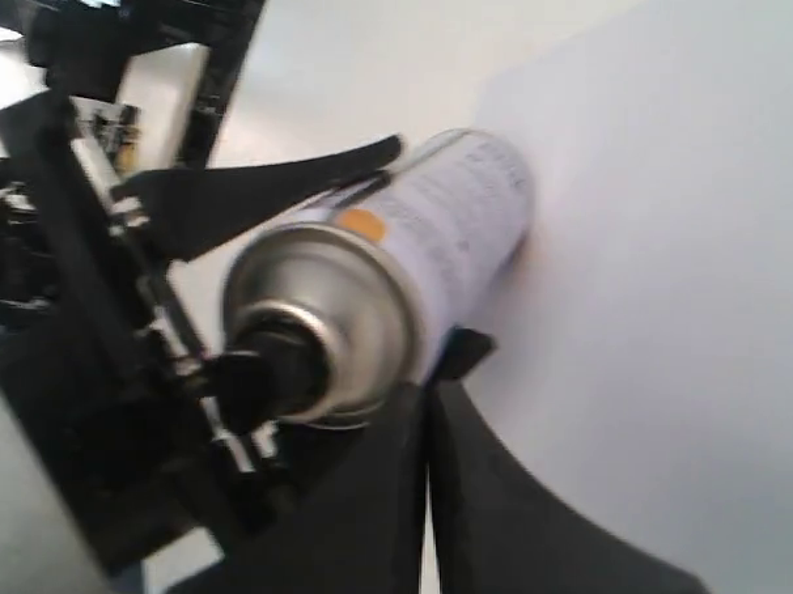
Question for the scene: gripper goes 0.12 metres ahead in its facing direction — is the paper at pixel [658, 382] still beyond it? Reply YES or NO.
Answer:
NO
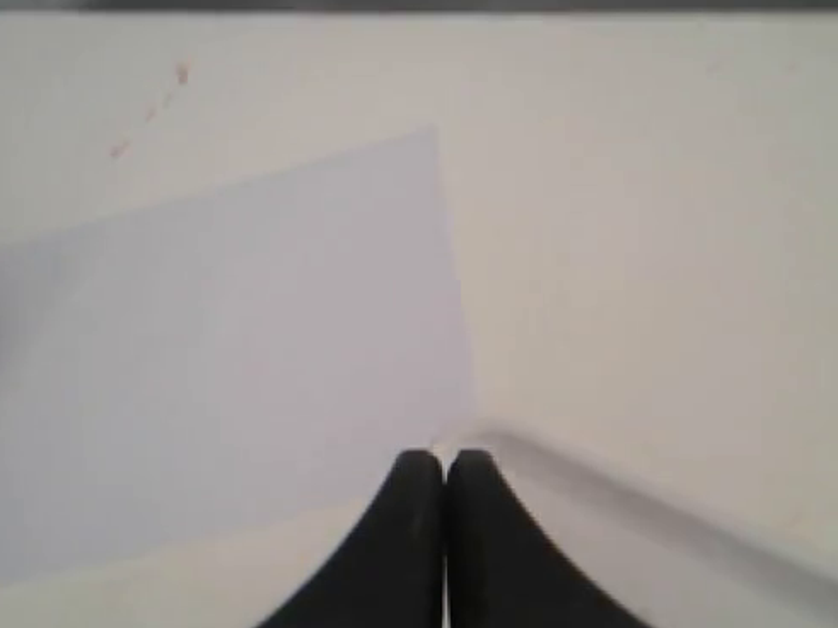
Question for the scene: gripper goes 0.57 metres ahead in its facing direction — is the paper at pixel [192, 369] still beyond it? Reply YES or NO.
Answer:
NO
